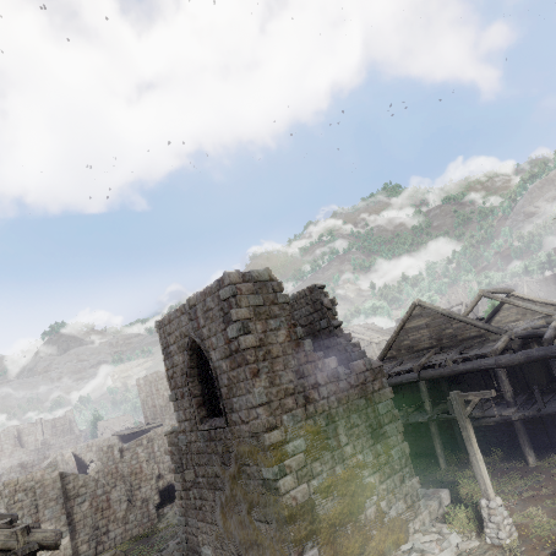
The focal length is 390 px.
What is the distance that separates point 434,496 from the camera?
15081 millimetres

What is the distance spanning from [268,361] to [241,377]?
93 centimetres

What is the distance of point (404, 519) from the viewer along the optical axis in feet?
41.7

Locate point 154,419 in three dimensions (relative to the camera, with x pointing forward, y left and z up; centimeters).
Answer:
(4775, 1481, -1759)

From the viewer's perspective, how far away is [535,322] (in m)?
21.1

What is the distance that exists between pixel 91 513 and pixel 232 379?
21097 millimetres

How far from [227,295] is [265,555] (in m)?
7.82

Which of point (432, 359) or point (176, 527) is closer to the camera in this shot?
point (432, 359)

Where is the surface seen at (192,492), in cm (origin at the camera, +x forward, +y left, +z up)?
(1471, 321, -833)

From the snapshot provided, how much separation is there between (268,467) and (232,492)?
261cm

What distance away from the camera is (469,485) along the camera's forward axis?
52.0ft

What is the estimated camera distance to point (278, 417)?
11.3 meters

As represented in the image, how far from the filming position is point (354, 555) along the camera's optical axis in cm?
1110

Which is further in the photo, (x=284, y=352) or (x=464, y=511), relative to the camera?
(x=464, y=511)

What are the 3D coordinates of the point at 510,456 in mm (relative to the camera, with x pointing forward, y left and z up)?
(17848, -11358, -8812)

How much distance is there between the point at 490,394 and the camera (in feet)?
38.5

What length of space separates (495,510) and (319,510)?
582 cm

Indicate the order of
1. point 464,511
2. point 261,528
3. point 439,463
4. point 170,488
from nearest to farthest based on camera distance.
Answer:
point 261,528 → point 464,511 → point 439,463 → point 170,488

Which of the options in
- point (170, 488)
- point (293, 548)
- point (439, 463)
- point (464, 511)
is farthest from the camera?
point (170, 488)

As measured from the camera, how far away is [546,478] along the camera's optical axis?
14626 mm

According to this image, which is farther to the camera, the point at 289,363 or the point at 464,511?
the point at 464,511

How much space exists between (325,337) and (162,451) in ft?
81.3

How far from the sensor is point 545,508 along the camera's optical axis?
1252 centimetres
